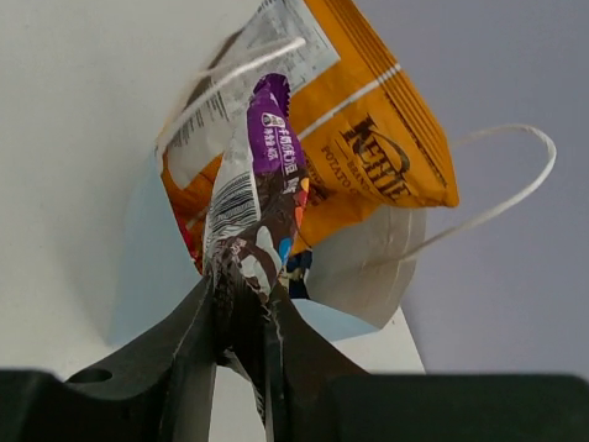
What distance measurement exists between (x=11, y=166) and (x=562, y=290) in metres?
0.562

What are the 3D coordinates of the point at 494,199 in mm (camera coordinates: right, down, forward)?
(217, -23, 541)

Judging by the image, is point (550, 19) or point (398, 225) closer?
point (398, 225)

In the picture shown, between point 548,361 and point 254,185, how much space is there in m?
0.500

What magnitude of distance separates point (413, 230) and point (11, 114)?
0.401 metres

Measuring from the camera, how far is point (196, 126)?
0.326 meters

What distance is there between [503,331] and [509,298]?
0.146 ft

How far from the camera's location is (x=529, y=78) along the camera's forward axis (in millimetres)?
481

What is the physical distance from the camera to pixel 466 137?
1.790 ft

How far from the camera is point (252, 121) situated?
172 mm

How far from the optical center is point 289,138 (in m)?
0.168

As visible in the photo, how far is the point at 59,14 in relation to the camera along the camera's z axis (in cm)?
52.2

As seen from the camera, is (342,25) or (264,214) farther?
(342,25)

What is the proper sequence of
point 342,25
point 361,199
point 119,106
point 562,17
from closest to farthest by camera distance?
1. point 342,25
2. point 361,199
3. point 562,17
4. point 119,106

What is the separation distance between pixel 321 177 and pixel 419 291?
0.406 metres

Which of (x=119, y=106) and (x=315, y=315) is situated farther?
(x=119, y=106)

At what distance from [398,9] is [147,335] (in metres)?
0.573

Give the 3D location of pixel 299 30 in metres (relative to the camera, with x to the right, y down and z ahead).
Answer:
(0.002, -0.108, 0.275)

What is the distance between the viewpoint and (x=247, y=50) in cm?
29.9

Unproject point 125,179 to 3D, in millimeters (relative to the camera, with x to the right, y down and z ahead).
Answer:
(-182, -44, 509)

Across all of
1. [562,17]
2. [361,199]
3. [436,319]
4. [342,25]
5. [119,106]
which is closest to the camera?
[342,25]

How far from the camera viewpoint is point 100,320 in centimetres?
45.5

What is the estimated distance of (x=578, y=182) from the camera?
0.469m
